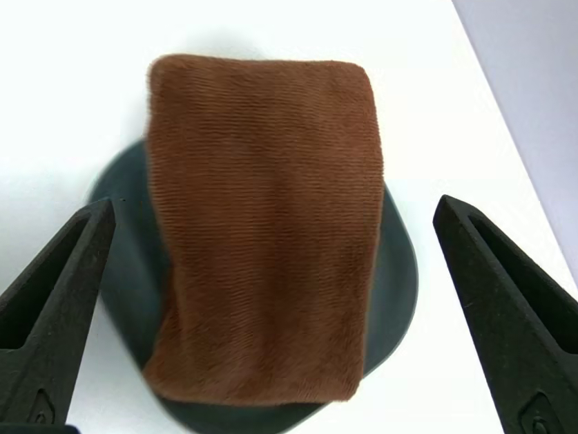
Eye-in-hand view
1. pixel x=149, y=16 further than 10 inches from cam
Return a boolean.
False
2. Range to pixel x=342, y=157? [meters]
0.163
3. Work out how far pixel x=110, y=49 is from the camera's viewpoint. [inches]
7.9
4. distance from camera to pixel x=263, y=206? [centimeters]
15.3
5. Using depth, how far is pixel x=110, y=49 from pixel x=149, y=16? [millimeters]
26
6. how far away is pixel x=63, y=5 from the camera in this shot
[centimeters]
19.4
